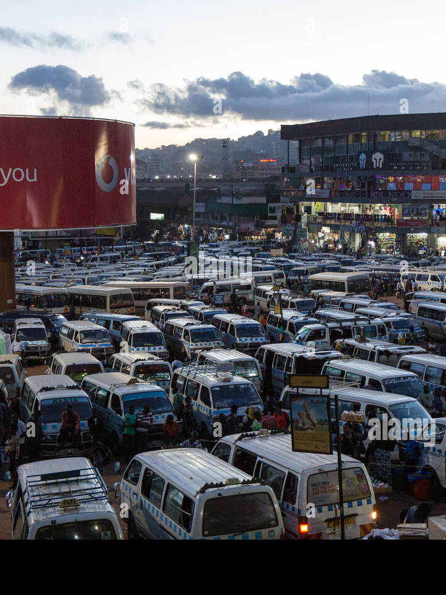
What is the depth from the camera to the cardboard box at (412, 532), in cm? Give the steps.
Opposite edges: (397, 531), (427, 531)
Real size across the view ~ 35.2 cm
Apparent size = 427 - 397 = 30 px
Focal length ~ 740 px
Depth = focal length * real size / apparent size = 740 * 35.2 / 30 = 868.3 cm
